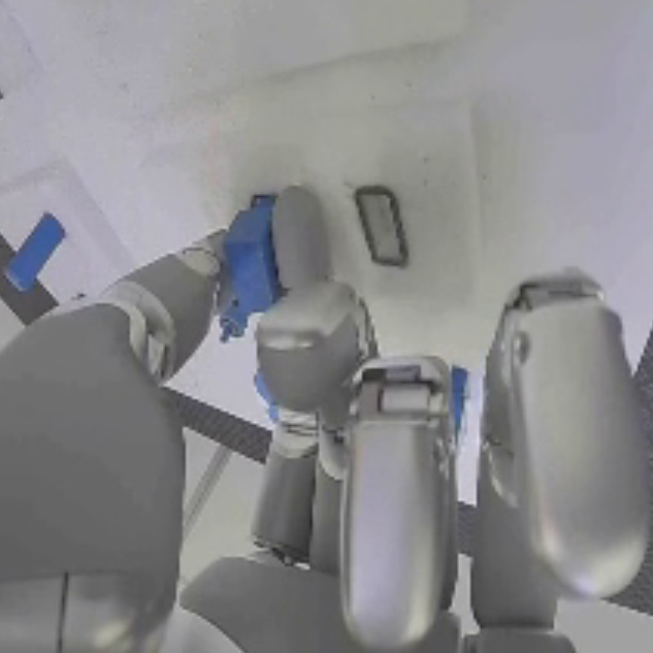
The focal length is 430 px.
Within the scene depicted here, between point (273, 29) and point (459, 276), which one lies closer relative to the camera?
point (273, 29)

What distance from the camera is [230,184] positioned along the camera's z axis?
12.9 cm

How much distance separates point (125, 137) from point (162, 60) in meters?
0.049

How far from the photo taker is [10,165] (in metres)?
0.194

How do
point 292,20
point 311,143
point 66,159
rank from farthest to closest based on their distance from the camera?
point 66,159
point 311,143
point 292,20

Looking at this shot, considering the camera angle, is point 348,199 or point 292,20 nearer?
point 292,20

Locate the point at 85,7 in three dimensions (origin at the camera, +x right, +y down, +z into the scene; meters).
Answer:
(-0.068, -0.077, 0.095)

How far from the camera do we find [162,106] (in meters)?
0.116

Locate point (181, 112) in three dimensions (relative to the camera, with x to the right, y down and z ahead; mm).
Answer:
(-45, -56, 122)

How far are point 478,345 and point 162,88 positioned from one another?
123 mm

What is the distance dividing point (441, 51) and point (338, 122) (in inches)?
1.15

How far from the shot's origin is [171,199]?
151 millimetres

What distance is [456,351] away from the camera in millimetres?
152

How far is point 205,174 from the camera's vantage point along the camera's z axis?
13.1 centimetres

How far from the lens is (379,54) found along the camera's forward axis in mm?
89

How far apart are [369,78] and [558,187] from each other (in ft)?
0.165

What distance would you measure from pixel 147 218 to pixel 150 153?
0.035 m

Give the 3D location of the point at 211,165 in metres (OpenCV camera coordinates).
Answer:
(-0.036, -0.041, 0.126)

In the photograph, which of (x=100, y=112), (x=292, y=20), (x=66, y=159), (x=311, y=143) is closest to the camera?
(x=292, y=20)

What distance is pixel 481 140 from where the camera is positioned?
9.5 cm

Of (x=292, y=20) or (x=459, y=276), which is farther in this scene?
(x=459, y=276)

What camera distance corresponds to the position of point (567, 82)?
77 millimetres
